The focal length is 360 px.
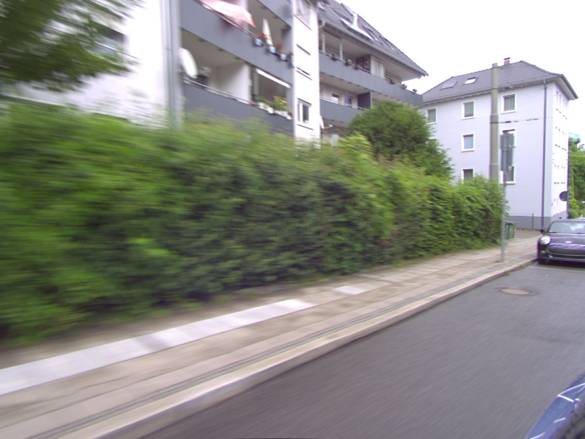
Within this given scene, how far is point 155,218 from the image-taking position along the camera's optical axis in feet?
14.5

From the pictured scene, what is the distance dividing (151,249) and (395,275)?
5.44 meters

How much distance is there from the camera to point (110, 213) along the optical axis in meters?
4.18

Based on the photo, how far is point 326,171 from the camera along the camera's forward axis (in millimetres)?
7061

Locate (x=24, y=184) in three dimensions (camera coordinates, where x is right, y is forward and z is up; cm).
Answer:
(-281, 369, 35)

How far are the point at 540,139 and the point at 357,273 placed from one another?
109 feet

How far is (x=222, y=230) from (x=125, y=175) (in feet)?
5.51

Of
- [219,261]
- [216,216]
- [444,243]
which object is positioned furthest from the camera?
[444,243]

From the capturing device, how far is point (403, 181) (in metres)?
9.14

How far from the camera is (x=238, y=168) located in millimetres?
5395

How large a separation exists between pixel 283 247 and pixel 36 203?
155 inches

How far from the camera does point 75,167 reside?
384 centimetres

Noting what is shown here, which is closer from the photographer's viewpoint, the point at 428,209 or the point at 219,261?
the point at 219,261

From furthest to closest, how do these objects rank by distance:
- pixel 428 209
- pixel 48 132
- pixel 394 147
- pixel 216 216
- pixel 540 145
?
pixel 540 145
pixel 394 147
pixel 428 209
pixel 216 216
pixel 48 132

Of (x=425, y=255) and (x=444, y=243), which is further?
(x=444, y=243)

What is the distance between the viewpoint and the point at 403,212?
31.7 ft

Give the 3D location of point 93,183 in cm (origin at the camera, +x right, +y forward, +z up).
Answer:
(-215, 382, 37)

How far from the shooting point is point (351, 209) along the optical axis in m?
7.50

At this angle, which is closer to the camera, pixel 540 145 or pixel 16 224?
pixel 16 224

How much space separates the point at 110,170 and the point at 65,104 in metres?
0.85

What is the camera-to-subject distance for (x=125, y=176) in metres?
4.18

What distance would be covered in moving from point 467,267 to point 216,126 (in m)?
7.59

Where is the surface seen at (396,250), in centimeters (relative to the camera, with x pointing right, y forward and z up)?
(273, 968, -77)
